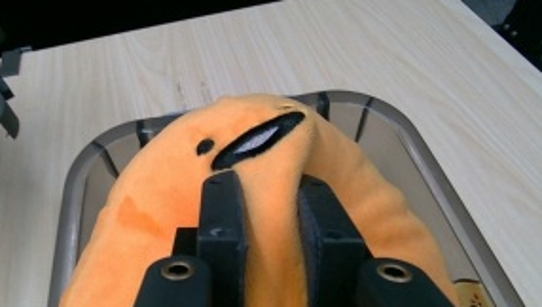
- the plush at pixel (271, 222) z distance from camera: 8.8cm
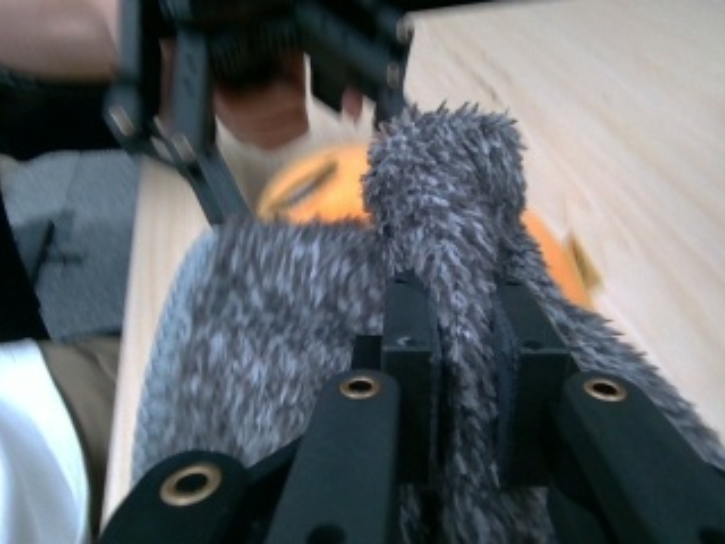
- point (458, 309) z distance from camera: 8.6cm
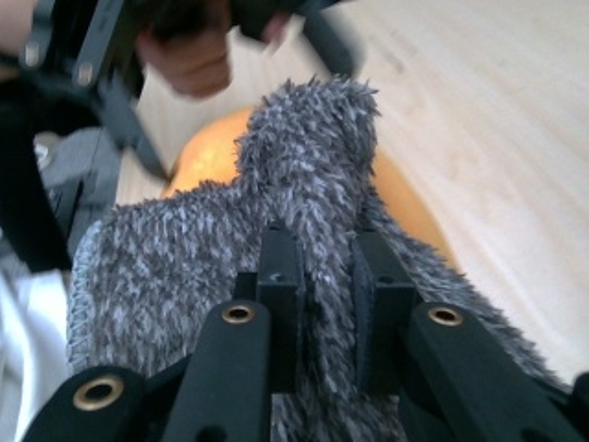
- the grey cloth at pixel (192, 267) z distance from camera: 9.4cm
